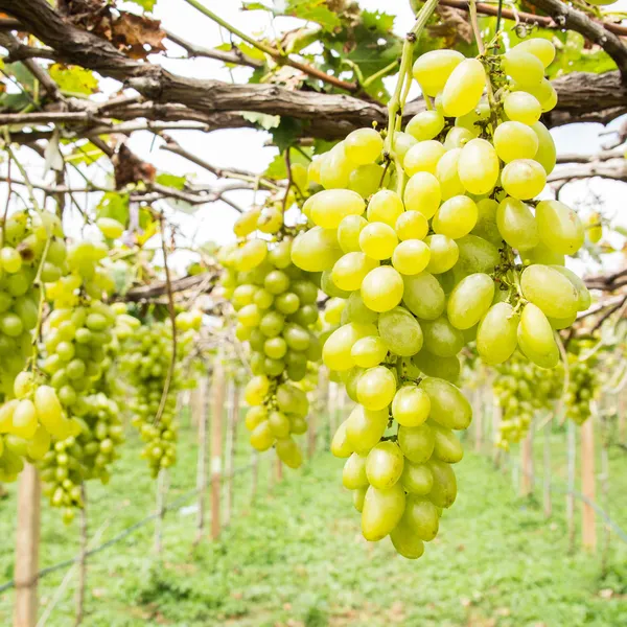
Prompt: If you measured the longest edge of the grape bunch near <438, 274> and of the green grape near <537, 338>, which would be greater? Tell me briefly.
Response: The grape bunch, at its longest.

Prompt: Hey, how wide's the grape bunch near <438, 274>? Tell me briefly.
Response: Best guess: 14 cm.

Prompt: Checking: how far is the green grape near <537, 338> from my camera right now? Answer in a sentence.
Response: The green grape near <537, 338> sits about 43 cm away.

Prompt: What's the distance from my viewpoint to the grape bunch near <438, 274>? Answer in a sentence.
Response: The grape bunch near <438, 274> sits about 46 cm away.

